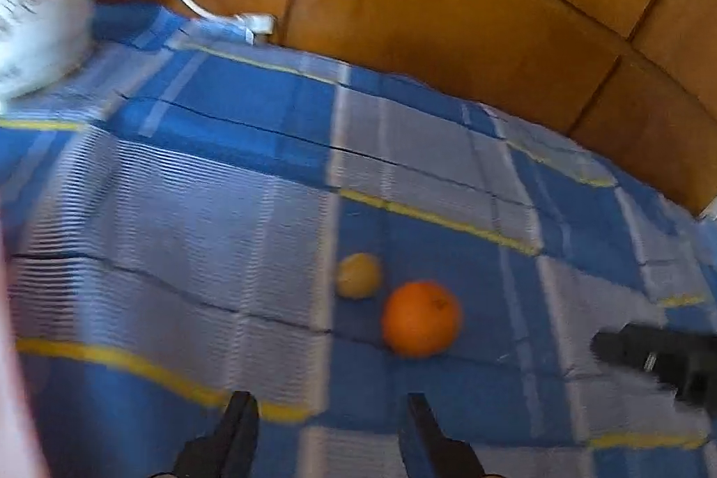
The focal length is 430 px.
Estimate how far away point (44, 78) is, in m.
0.258
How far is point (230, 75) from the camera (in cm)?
33.3
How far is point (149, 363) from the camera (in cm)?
16.9
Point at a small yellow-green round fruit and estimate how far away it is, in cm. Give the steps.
Pixel: (358, 272)
Opposite edges: (358, 253), (358, 299)
Size in pixels = 299 - 253 = 46 px
Real size ≈ 2.5 cm
Depth = focal length · real size / size in pixels = 430 · 2.5 / 46 = 23.4 cm
